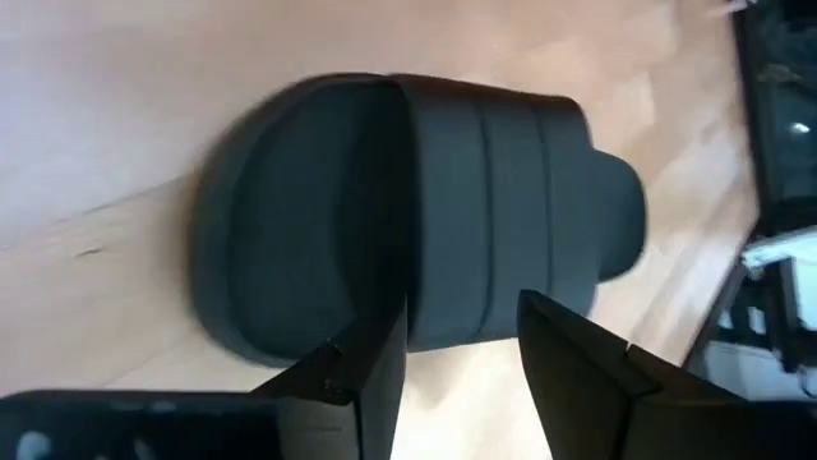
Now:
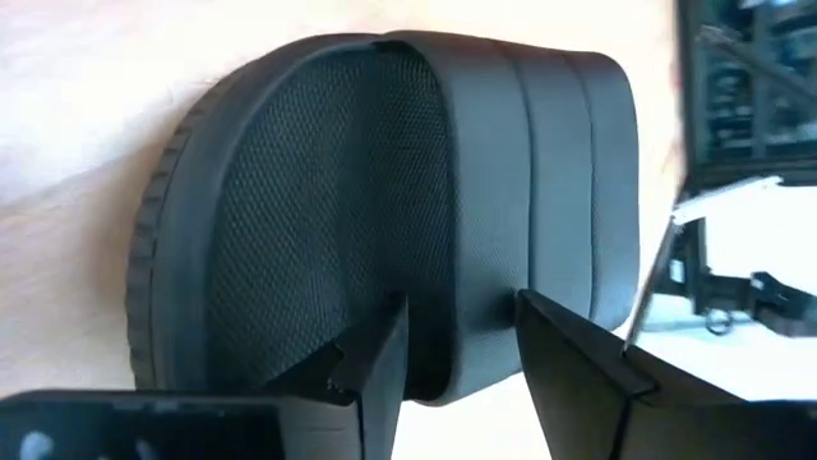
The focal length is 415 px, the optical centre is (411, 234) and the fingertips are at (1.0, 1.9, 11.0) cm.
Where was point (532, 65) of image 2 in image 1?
[496, 108]
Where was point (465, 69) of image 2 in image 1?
[432, 109]
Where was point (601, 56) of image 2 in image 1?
[567, 100]
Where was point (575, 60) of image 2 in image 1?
[537, 104]
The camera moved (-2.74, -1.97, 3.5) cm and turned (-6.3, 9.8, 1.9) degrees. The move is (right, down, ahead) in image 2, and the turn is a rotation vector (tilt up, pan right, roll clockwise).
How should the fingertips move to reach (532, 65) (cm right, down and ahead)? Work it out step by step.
In image 1: (496, 108)
Lens distortion: small
With the camera's turn undone = (496, 108) rotated by (6.3, -9.8, -1.9) degrees = (421, 58)
Parallax in x = 421 - 532 = -111 px
Pixels from centre = 421 - 411 = 10 px
Depth = (focal length · move right - pixels from centre · move ahead) / parallax = (415 · (-2.74) - 10 · 3.5) / (-111) = (-1137.1 - 35) / (-111) = -1172.1 / (-111) = 10.6 cm
Right of the camera = (x - centre x) · depth / focal length = (532 - 411) · 10.6 / 415 = 3.1 cm
Down from the camera = (y - centre y) · depth / focal length = (65 - 234) · 10.6 / 415 = -4.3 cm
Offset = (right, down, depth) - fingertips = (3.1, -4.3, 10.6) - (1.0, 1.9, 11.0) = (2.1, -6.2, -0.4) cm
Would the fingertips close on that exact spot? no
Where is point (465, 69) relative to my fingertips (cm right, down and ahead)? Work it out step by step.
In image 1: (432, 109)
Lens distortion: small
With the camera's turn undone = (432, 109) rotated by (6.3, -9.8, -1.9) degrees = (355, 57)
Parallax in x = 355 - 465 = -110 px
Pixels from centre = 355 - 411 = -56 px
Depth = (focal length · move right - pixels from centre · move ahead) / parallax = (415 · (-2.74) - (-56) · 3.5) / (-110) = (-1137.1 - (-196)) / (-110) = -941.1 / (-110) = 8.6 cm
Right of the camera = (x - centre x) · depth / focal length = (465 - 411) · 8.6 / 415 = 1.1 cm
Down from the camera = (y - centre y) · depth / focal length = (69 - 234) · 8.6 / 415 = -3.4 cm
Offset = (right, down, depth) - fingertips = (1.1, -3.4, 8.6) - (1.0, 1.9, 11.0) = (0.1, -5.3, -2.4) cm
Would the fingertips close on that exact spot? no
